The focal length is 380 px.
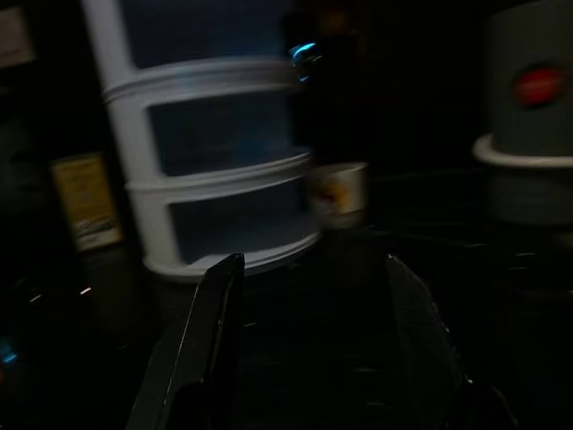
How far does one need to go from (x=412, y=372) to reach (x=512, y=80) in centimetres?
43.2

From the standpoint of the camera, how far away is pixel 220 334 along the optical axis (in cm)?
7.3

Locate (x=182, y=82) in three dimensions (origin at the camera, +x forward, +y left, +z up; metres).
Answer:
(0.373, 0.104, 0.132)

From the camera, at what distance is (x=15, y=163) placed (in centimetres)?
51.1

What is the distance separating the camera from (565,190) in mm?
422

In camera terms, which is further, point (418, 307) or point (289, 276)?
point (289, 276)

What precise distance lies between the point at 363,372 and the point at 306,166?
257 mm

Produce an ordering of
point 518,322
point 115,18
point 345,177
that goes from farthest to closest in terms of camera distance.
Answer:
point 345,177, point 115,18, point 518,322

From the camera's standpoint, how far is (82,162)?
575 mm

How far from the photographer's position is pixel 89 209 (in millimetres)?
592

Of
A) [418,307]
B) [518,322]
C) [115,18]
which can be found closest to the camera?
[418,307]

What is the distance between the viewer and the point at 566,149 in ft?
1.332

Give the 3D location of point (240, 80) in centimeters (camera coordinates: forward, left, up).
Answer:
(38.0, 4.6, 13.7)

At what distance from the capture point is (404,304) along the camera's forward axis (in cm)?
9.5

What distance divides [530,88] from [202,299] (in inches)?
17.69

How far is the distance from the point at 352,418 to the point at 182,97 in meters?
0.317

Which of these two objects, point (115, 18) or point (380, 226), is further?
point (380, 226)

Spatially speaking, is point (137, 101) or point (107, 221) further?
point (107, 221)

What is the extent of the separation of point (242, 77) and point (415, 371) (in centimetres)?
35.2

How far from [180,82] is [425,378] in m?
0.364

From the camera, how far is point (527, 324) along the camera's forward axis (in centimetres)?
27.3

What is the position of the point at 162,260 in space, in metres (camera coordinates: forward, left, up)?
(0.442, 0.145, -0.053)

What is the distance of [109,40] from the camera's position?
38.3 cm
